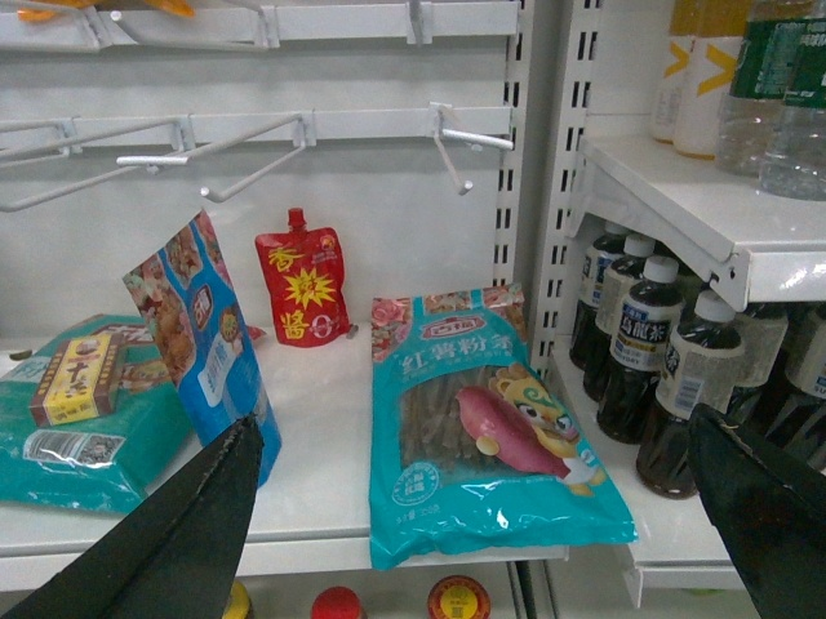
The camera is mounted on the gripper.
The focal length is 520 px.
How much more forward travel do the fingers need to be level with the shelf lip seen at (753,257), in millimetres? No need to be exact. Tell me briefly. -> The shelf lip seen at (753,257) is 199mm ahead.
which way to nudge the arm for the shelf lip seen at (753,257), left or right
Tell me briefly. -> Right, judging by the image.
